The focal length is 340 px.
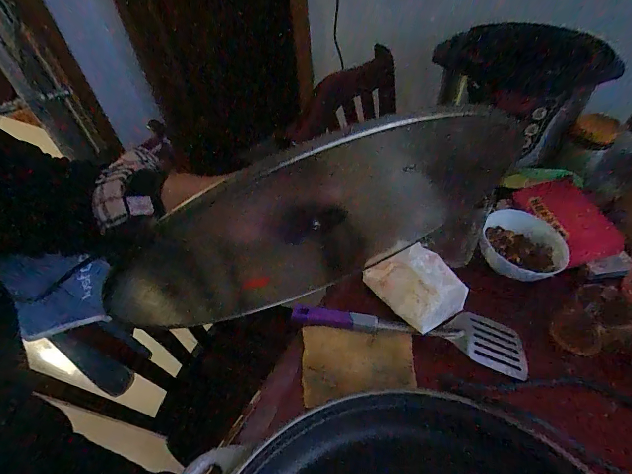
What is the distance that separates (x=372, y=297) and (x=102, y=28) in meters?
0.462

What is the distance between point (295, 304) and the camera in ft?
1.614

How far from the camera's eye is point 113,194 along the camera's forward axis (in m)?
0.313

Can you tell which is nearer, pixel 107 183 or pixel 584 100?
pixel 107 183

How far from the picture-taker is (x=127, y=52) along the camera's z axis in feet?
0.764

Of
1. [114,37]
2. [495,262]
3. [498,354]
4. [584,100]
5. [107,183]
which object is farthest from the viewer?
[495,262]

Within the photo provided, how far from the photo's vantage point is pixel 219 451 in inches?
12.14

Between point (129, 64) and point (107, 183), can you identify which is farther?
point (107, 183)

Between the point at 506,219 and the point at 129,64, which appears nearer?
the point at 129,64

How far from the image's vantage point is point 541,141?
44.1cm

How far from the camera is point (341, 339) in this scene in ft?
1.561

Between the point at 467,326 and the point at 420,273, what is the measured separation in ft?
0.314

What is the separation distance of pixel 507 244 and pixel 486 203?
0.114m

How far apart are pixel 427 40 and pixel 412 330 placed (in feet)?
1.274

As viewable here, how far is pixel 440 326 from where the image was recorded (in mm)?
467

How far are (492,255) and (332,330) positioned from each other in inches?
10.49

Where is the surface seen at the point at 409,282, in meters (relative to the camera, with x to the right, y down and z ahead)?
(0.133, 0.065, 0.484)

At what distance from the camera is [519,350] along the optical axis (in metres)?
0.465

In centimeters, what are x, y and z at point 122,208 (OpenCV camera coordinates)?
(-18.4, -2.7, 32.2)

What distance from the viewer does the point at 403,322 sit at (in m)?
0.487

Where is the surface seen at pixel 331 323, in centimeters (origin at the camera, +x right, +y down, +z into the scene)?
(2.2, 12.4, 48.5)

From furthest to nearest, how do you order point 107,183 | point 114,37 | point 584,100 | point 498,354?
point 498,354 → point 584,100 → point 107,183 → point 114,37

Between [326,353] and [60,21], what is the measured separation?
43.3 centimetres
